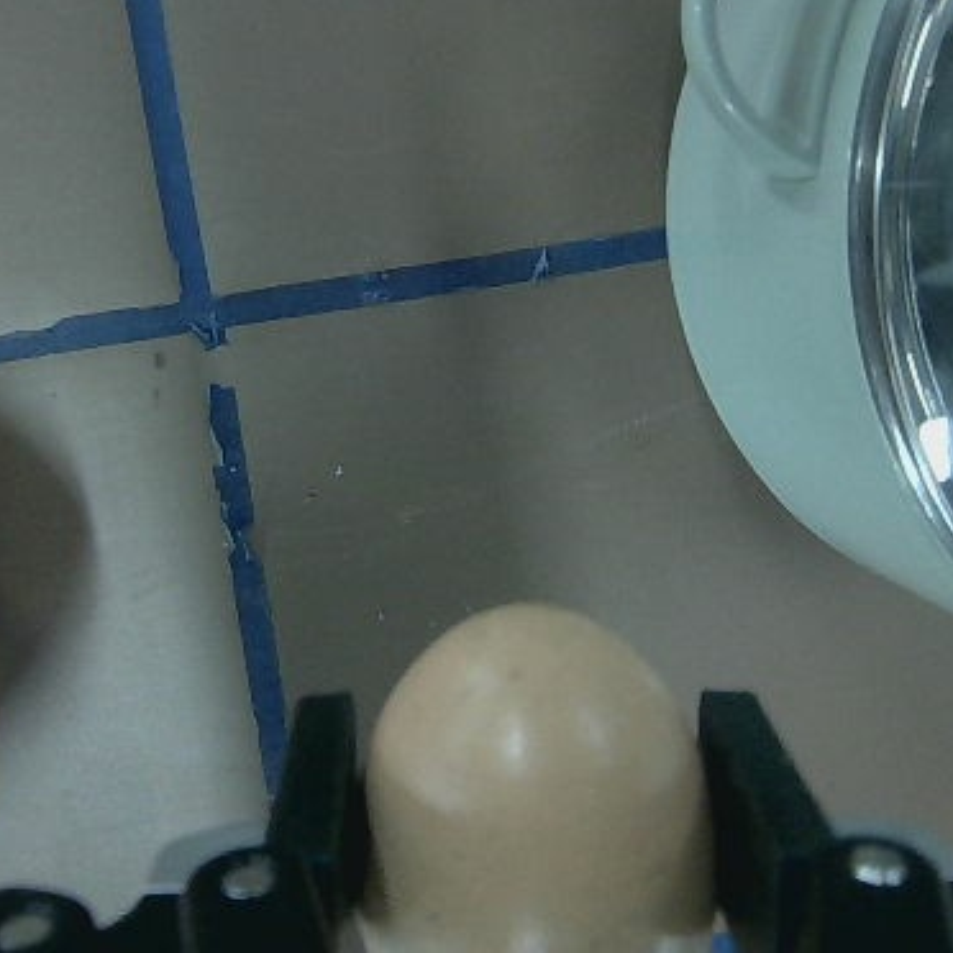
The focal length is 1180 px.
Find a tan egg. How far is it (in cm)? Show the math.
Location: (536, 785)
Edge pixels: (367, 778), (700, 778)
Size in pixels = 700 - 367 = 333 px
Actual size ≈ 4.1 cm
Depth = focal length · actual size / size in pixels = 1180 · 4.1 / 333 = 14.5 cm
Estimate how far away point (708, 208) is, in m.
0.318
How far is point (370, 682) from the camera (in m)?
0.374
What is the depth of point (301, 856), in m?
0.118
